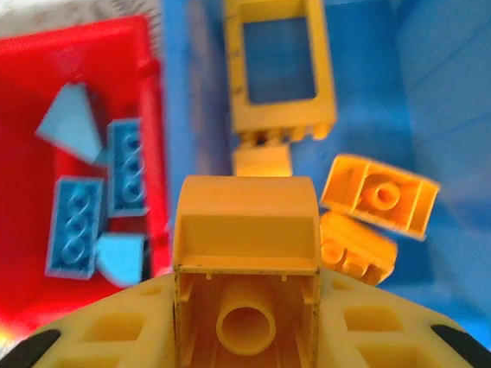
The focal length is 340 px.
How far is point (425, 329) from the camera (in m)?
0.06
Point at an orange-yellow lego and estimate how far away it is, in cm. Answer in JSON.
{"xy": [389, 197], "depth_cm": 19.0}
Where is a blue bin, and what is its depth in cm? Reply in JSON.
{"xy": [420, 22], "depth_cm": 20.4}
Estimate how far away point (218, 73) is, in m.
0.21
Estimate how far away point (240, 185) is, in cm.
8.1
